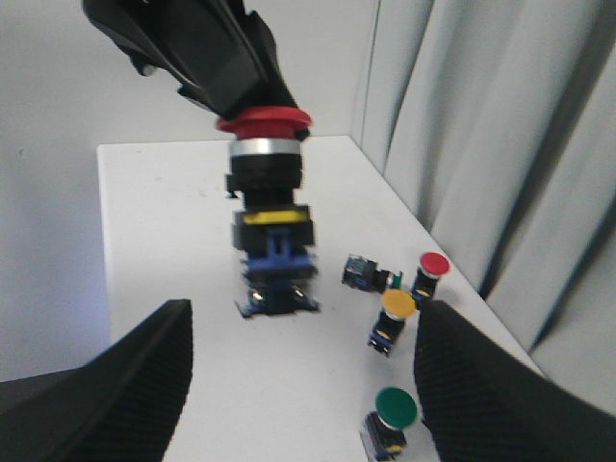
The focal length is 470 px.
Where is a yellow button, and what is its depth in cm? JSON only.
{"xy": [398, 303], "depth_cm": 53.9}
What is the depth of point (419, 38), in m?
0.736
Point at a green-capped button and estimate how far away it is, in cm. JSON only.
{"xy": [397, 408], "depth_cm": 44.0}
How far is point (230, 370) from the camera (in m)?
0.526
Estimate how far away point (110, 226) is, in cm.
67.1
